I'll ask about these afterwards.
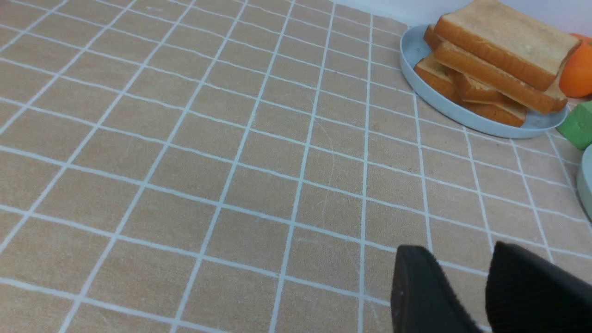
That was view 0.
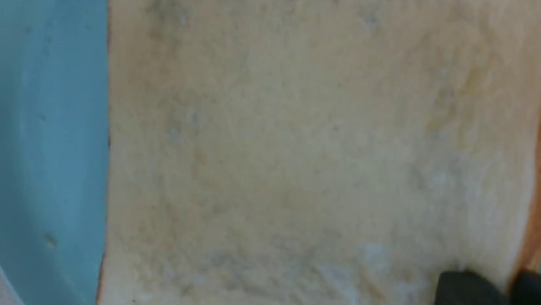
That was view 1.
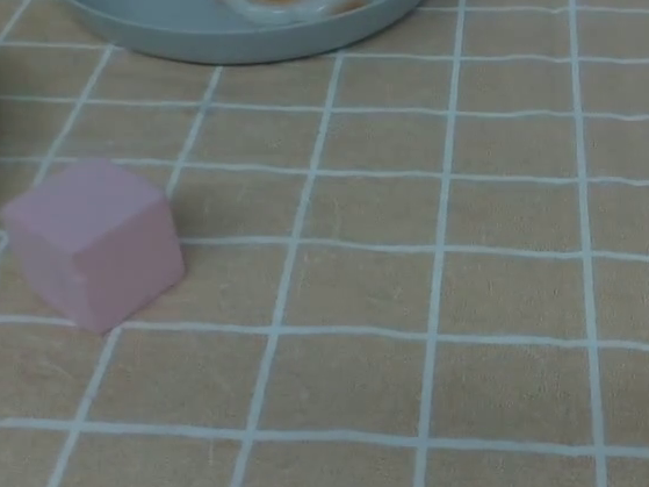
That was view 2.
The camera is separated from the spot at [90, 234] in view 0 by 231mm.
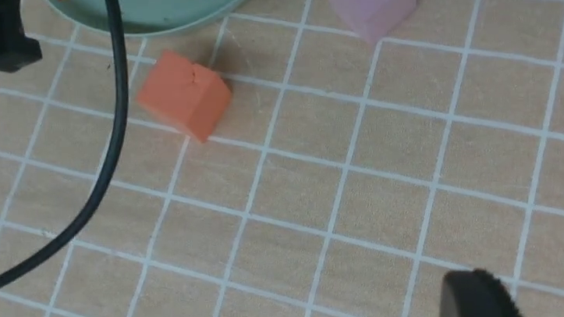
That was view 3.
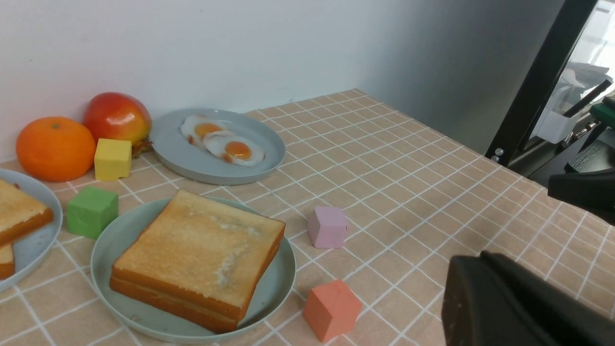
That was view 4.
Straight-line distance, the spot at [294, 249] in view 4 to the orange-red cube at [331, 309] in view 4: 116mm.
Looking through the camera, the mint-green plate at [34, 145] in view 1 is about 198mm away.
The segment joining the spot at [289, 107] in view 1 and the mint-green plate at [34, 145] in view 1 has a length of 117mm.
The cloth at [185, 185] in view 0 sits 270mm from the camera.
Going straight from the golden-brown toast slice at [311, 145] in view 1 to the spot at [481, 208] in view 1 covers 34mm.
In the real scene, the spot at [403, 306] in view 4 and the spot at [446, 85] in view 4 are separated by 1028mm, point to point.
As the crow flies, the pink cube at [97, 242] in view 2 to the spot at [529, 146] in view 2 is 162mm.
